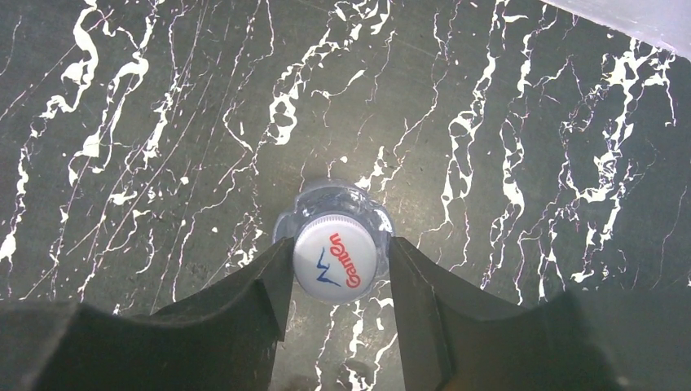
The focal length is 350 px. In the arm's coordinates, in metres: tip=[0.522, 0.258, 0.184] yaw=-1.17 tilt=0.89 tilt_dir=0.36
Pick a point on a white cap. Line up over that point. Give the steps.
White cap: pixel (334, 252)
Where the gripper would land: (341, 244)
Error right in the image ≈ -0.004 m
Error up in the image ≈ -0.002 m
Image right, in the arm's axes = (cos(yaw), sin(yaw)) = (cos(-1.17), sin(-1.17)) = (0.390, -0.921)
Image up, in the arm's axes = (-sin(yaw), cos(yaw)) = (0.921, 0.390)
Move = error right × image right + error up × image up = -0.004 × (0.390, -0.921) + (-0.002) × (0.921, 0.390) = (-0.003, 0.003) m
Goal = tip + move = (0.522, 0.258) + (-0.003, 0.003) = (0.519, 0.261) m
Length of the move = √((-0.003)² + 0.003²) = 0.004 m
Lined up before the move (within 0.02 m)? 0.004 < 0.02, so yes
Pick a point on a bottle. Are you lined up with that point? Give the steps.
Bottle: pixel (339, 226)
Where the gripper would land: (341, 244)
Error right in the image ≈ -0.002 m
Error up in the image ≈ 0.008 m
Image right, in the arm's axes = (cos(yaw), sin(yaw)) = (cos(-1.17), sin(-1.17)) = (0.390, -0.921)
Image up, in the arm's axes = (-sin(yaw), cos(yaw)) = (0.921, 0.390)
Move = error right × image right + error up × image up = -0.002 × (0.390, -0.921) + 0.008 × (0.921, 0.390) = (0.007, 0.005) m
Goal = tip + move = (0.522, 0.258) + (0.007, 0.005) = (0.529, 0.263) m
Length of the move = √(0.007² + 0.005²) = 0.009 m
Lined up (within 0.02 m)? 0.009 < 0.02, so yes
